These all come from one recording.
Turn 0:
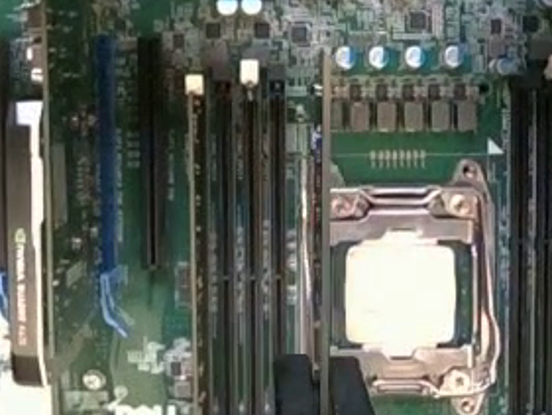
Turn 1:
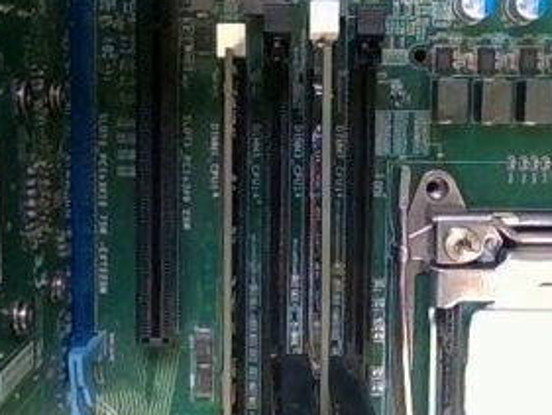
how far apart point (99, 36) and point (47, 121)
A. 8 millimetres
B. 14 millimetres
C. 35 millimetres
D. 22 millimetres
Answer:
C
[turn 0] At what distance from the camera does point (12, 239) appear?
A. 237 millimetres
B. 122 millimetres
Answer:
A
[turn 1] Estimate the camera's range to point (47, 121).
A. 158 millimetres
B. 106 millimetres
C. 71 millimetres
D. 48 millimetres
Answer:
A
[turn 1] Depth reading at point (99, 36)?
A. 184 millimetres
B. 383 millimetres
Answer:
A
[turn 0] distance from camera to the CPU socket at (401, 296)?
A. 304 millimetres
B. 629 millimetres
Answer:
A
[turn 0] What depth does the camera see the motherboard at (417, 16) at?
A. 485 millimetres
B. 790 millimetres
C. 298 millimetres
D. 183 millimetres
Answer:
C
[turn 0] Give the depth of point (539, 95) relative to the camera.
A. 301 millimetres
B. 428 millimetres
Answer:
A
